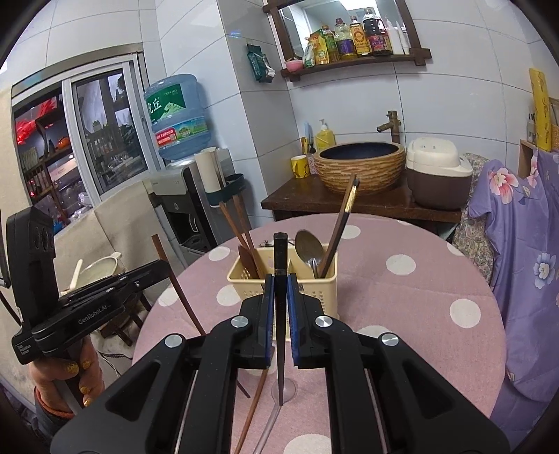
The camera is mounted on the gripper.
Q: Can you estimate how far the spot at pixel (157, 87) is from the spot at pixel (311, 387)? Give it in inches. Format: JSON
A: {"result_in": 41.5}
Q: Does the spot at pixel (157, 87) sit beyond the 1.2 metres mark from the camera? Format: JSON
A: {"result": false}
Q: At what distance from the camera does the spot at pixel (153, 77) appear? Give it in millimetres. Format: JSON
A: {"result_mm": 819}
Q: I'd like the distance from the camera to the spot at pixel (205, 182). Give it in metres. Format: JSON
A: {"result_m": 0.801}
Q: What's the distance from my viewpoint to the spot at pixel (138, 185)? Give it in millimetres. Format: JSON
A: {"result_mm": 899}
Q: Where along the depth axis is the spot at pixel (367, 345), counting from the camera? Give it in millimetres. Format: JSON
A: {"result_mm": 64}
